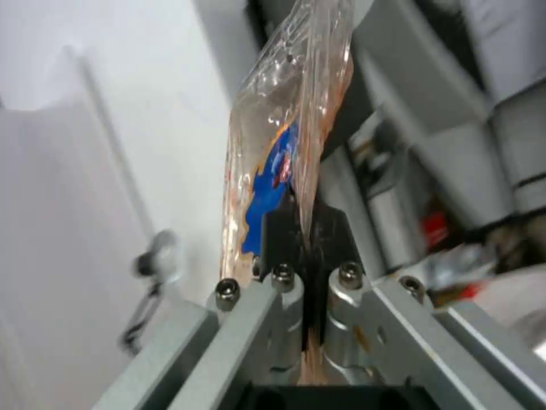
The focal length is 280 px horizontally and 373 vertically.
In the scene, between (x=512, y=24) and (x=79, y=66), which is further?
(x=512, y=24)

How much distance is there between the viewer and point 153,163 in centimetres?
100.1

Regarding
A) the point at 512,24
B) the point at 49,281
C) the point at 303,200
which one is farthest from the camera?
the point at 512,24

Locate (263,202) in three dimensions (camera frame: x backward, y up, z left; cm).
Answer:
(-14.7, 0.1, 0.6)

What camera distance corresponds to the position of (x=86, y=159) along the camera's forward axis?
1.13m

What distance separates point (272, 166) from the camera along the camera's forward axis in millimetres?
148

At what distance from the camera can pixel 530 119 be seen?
6.983 ft

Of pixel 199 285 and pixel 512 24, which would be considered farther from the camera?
pixel 512 24

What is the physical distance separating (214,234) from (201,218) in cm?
6.2

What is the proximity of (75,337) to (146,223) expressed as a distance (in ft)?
1.44

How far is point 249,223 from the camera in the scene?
0.494 ft

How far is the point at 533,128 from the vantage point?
2.13 meters

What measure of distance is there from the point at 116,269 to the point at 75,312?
17.3 centimetres

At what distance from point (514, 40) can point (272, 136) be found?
8.871 ft

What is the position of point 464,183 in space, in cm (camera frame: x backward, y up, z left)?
(-235.5, 14.1, -162.0)

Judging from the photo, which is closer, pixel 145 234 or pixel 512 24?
pixel 145 234

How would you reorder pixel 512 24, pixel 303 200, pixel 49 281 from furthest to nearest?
1. pixel 512 24
2. pixel 49 281
3. pixel 303 200

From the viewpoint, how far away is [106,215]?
42.18 inches

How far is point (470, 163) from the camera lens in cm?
229.6

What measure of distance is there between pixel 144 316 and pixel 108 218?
318mm

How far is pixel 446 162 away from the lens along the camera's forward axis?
2.35m

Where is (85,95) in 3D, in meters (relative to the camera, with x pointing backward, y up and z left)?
(-1.131, 0.337, 0.781)

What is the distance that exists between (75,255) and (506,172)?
9.634 feet
